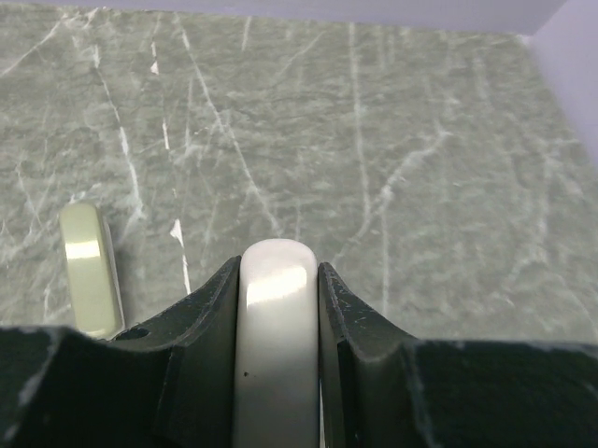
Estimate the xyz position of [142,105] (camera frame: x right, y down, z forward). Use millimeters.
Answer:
(-162, -126, 379)

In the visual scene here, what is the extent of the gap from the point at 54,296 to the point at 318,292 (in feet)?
0.86

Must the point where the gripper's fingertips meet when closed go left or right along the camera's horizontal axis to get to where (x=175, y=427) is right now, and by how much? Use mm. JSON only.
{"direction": "left", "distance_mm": 17}

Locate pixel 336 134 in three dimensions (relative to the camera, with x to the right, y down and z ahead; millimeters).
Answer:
(46, -108, 433)

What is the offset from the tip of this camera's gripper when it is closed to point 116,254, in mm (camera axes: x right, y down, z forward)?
(-152, 7, 167)

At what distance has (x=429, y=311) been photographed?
37.5 centimetres

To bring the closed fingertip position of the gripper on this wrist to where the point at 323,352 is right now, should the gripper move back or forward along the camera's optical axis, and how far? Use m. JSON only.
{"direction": "back", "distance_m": 0.035}

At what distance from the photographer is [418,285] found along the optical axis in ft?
1.26

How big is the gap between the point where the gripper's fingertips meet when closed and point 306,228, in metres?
0.23

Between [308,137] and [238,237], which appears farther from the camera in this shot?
[308,137]

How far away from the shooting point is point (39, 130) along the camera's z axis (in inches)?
13.40

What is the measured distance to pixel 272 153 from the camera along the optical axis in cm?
39.9

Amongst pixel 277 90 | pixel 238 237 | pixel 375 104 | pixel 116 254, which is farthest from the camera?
pixel 375 104

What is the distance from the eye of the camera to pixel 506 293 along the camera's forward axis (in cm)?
41.0

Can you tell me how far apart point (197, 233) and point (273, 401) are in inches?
9.77

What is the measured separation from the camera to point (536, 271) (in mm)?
435

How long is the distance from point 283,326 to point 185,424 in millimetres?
53

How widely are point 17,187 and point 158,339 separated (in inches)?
13.04

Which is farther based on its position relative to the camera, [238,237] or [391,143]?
[391,143]

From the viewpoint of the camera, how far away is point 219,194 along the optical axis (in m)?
0.36

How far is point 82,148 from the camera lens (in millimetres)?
345

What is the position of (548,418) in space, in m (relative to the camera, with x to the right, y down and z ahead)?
(0.021, 0.016, 0.030)

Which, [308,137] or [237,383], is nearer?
[237,383]

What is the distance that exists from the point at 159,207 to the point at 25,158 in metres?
0.12

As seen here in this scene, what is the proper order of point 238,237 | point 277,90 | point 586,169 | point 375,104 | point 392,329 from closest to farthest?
point 392,329, point 238,237, point 277,90, point 375,104, point 586,169

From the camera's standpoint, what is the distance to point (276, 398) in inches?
4.53

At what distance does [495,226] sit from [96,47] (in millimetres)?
502
